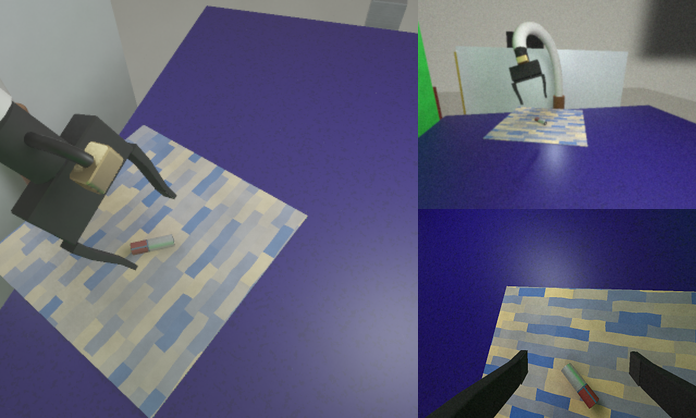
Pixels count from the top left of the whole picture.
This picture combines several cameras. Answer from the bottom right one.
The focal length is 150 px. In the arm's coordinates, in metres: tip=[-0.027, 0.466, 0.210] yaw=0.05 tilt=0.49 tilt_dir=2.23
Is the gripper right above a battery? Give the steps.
Battery: at (580, 385)
Going straight down, the gripper lands at: (595, 360)
Offset right in the picture ≈ -0.021 m
Offset up in the picture ≈ -0.038 m
Picture right, in the arm's axes = (cos(yaw), sin(yaw)) = (cos(0.05), sin(0.05)) = (0.999, 0.050)
Picture up, in the arm's axes = (-sin(yaw), cos(yaw)) = (-0.050, 0.999)
Move = offset right × picture right + offset up × picture up = -0.021 × (0.999, 0.050) + (-0.038) × (-0.050, 0.999) = (-0.019, -0.039) m
Goal = tip + move = (-0.027, 0.466) + (-0.019, -0.039) = (-0.046, 0.427) m
Distance to move = √((-0.019)² + (-0.039)²) = 0.043 m
Lined up (within 0.02 m)? 0.043 ≥ 0.02, so no
